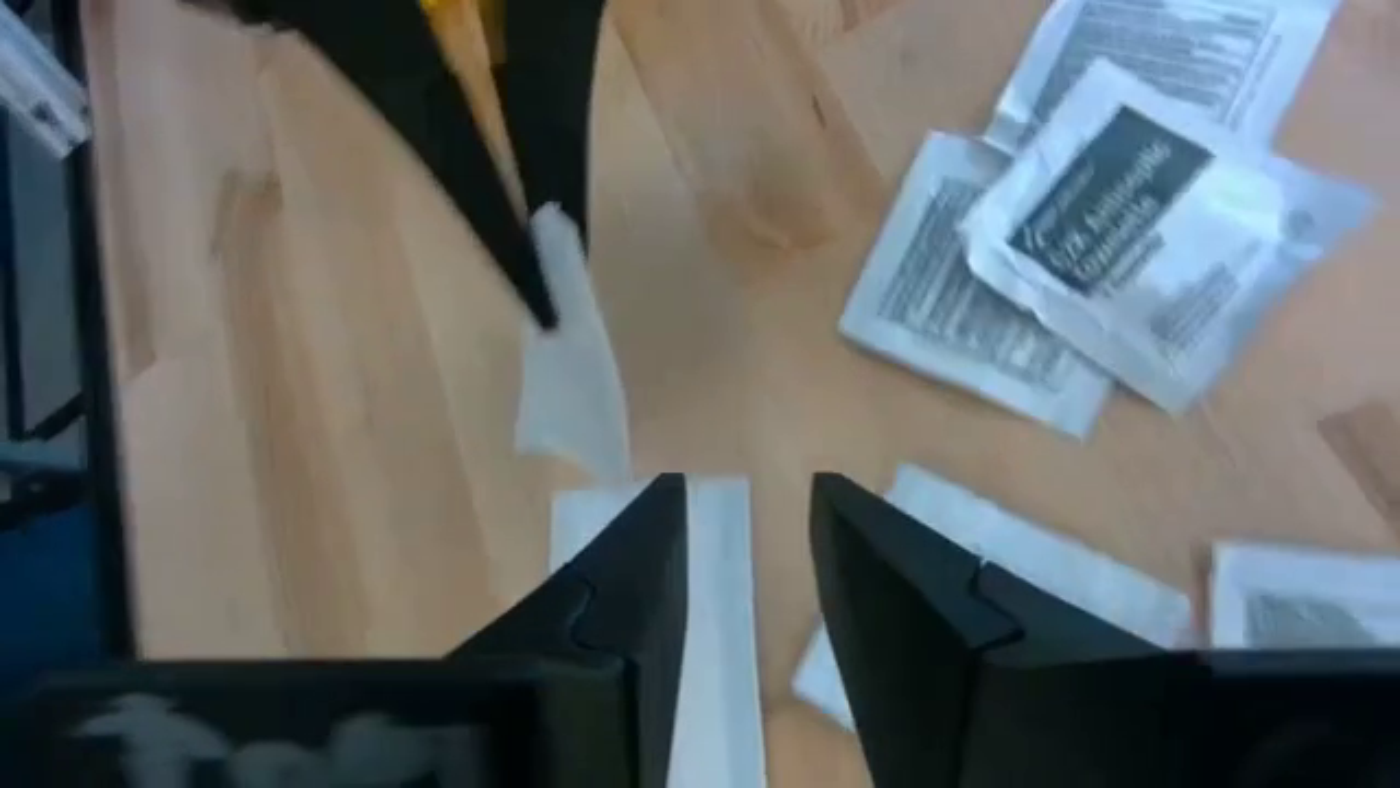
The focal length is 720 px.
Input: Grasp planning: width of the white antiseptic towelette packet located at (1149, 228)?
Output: approx. 5.4 centimetres
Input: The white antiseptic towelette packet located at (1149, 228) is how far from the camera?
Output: approx. 13.9 centimetres
